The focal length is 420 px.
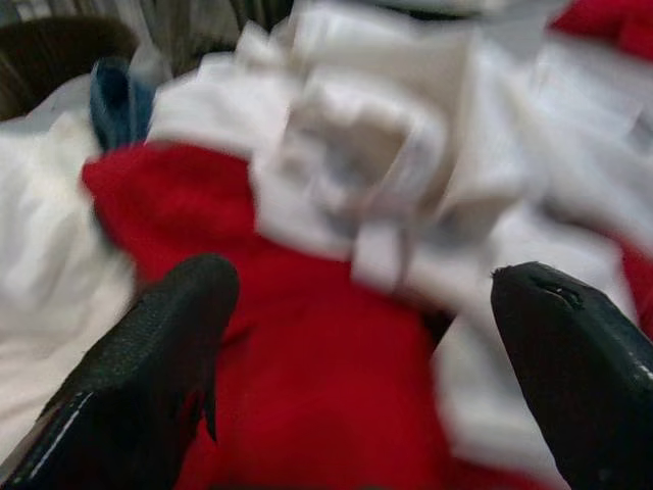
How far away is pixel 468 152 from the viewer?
0.453 ft

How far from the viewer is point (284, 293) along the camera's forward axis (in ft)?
0.529

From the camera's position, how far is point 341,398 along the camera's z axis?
5.28 inches

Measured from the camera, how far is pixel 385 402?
0.438ft

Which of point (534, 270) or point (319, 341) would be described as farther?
point (319, 341)

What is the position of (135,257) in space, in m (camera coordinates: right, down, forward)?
(-0.084, 0.005, 0.177)

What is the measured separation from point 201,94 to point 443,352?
0.576ft

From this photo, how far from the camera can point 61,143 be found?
29.4 centimetres

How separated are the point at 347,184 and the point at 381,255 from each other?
3.0 centimetres

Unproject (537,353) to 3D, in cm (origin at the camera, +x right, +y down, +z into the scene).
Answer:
(4.0, 2.1, 8.0)

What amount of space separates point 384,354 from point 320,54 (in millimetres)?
155

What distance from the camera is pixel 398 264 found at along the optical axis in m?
0.151

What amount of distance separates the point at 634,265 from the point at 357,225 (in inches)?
5.09

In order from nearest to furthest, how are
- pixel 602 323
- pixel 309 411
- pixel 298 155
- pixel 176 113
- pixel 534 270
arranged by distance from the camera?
pixel 602 323
pixel 534 270
pixel 309 411
pixel 298 155
pixel 176 113

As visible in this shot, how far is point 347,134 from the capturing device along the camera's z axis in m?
0.157

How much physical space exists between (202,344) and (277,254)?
90 millimetres

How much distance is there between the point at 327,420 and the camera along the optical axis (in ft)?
0.426

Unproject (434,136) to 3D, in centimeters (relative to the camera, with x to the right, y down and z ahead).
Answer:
(3.7, -3.9, 14.7)

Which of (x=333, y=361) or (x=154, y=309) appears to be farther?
(x=333, y=361)

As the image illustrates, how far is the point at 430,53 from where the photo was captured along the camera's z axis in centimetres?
18.2

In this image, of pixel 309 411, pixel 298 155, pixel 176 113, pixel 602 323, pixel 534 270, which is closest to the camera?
pixel 602 323

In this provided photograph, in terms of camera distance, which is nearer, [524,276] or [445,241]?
[524,276]
